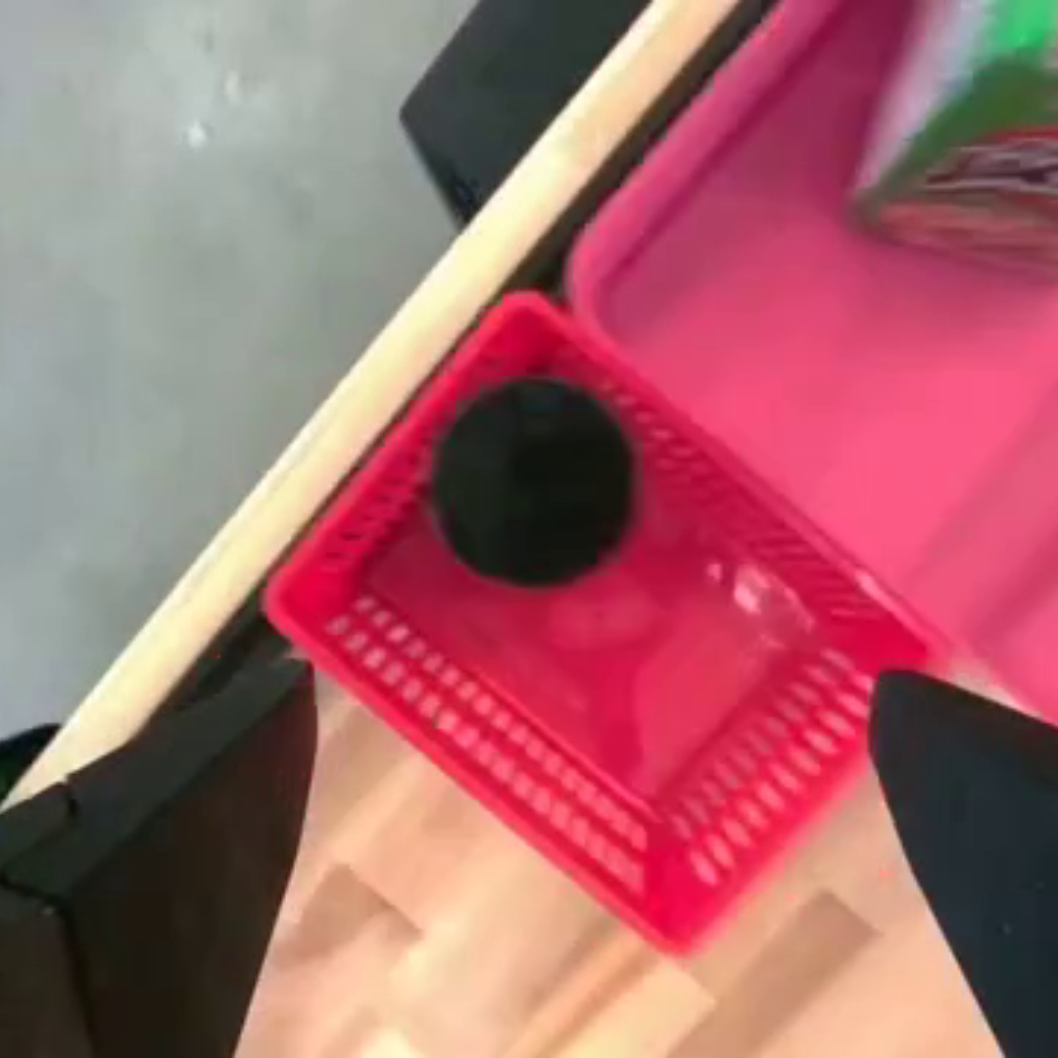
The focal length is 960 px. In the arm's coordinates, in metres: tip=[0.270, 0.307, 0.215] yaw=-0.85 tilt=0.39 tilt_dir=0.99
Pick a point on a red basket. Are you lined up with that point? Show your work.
Red basket: pixel (636, 700)
Going straight down, the gripper lands at: (613, 616)
Offset right in the image: about 0.007 m
Offset up in the image: about -0.028 m
Image right, in the arm's axes = (cos(yaw), sin(yaw)) = (cos(-0.85), sin(-0.85)) = (0.660, -0.751)
Image up, in the arm's axes = (-sin(yaw), cos(yaw)) = (0.751, 0.660)
Move = offset right * image right + offset up * image up = 0.007 * (0.660, -0.751) + (-0.028) * (0.751, 0.660) = (-0.016, -0.024) m
Target = tip + move = (0.270, 0.307) + (-0.016, -0.024) = (0.254, 0.283) m
Length of the move = sqrt((-0.016)^2 + (-0.024)^2) = 0.029 m
Lined up (within 0.02 m)? 0.029 >= 0.02, so no
